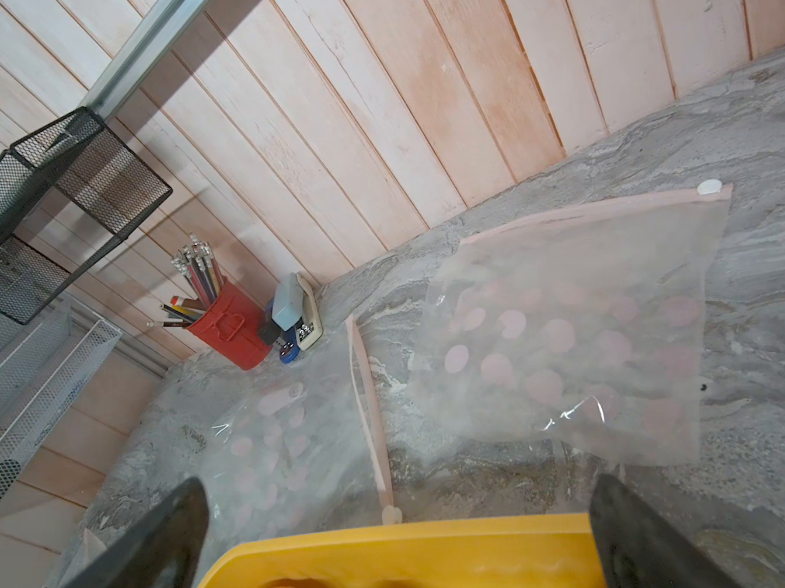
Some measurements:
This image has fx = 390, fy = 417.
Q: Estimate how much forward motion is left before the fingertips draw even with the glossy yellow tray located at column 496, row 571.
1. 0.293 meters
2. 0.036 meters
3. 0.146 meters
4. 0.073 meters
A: 4.
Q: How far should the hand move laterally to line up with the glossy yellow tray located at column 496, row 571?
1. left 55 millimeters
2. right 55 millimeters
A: 2.
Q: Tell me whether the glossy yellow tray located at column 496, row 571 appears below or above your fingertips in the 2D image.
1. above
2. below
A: 2.
